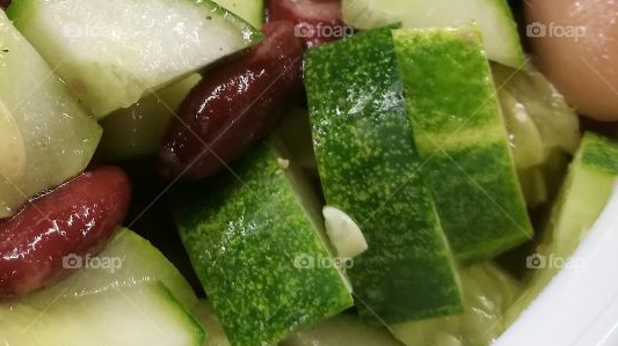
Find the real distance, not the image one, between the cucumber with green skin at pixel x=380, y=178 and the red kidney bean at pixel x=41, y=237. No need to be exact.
roughly 3 cm
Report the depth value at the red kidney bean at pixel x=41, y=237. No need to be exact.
roughly 16 cm
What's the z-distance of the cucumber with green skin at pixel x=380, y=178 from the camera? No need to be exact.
roughly 16 cm
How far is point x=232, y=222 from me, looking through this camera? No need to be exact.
roughly 16 cm
